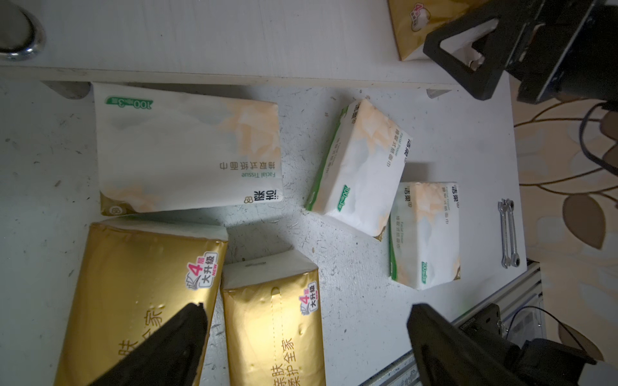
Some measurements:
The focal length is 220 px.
What is the lateral distance, with direction, from the gripper tips to the white tissue box near column 190, row 150?

Left by 9.1 cm.

Would the tool's pointing direction hit within 4 cm of the gold tissue pack near column 269, row 287? (Y/N)

N.

Camera view: the white tissue pack near column 361, row 169 left or right of the gripper?

Right.

What's the depth of the white tissue box near column 190, row 150 in this frame?

16.7 cm.

Vertical offset of the white tissue box near column 190, row 150 w.r.t. gripper axis, gripper frame.

Up by 4.0 cm.

What is the forward (approach-axis) distance from the jaw tips to the white tissue pack near column 361, row 169?

15.8 cm.

